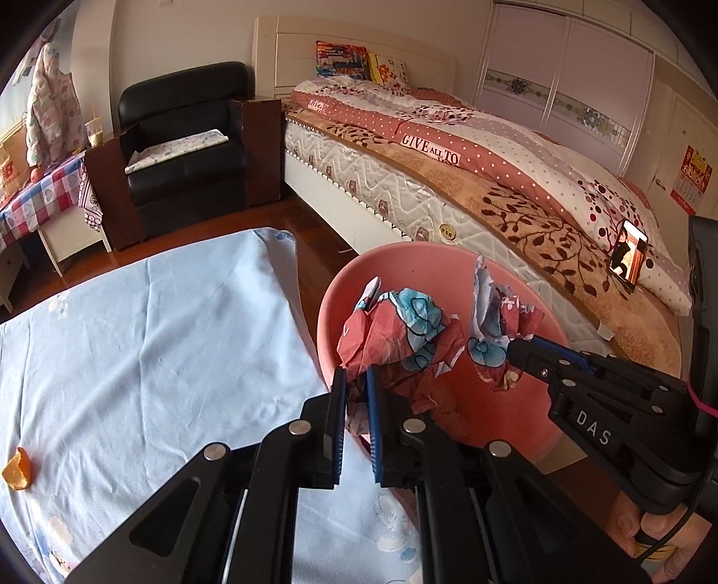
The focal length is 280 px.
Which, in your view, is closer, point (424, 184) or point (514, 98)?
point (424, 184)

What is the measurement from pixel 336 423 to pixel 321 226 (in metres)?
1.215

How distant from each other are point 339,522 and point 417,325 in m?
0.126

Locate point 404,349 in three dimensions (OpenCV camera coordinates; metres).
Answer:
(0.023, 0.021, 0.132)

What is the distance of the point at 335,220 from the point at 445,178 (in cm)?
53.7

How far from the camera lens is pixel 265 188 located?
3.991 feet

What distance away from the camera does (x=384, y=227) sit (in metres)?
0.760

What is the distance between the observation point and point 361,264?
23.7 centimetres

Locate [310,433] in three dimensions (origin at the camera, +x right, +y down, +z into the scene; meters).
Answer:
(-0.014, 0.038, 0.075)

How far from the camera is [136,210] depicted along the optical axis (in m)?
0.866

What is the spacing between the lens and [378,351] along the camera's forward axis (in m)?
0.129

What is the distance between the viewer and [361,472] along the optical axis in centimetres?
14.6

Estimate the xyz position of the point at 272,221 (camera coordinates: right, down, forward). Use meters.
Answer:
(-0.392, -0.386, 1.196)

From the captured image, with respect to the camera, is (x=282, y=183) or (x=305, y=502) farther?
(x=282, y=183)

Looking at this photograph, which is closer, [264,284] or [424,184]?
[264,284]

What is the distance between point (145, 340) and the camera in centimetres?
19.1

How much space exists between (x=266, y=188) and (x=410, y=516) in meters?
1.380

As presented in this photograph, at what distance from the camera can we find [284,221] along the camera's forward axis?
1.211 m

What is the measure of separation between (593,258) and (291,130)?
120.6 centimetres

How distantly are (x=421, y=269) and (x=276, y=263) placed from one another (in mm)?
150

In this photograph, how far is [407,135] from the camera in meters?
0.616

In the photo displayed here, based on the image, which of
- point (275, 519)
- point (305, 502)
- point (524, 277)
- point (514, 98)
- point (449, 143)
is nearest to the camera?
point (275, 519)

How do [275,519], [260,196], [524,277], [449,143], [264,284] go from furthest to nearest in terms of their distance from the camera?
1. [260,196]
2. [449,143]
3. [524,277]
4. [264,284]
5. [275,519]
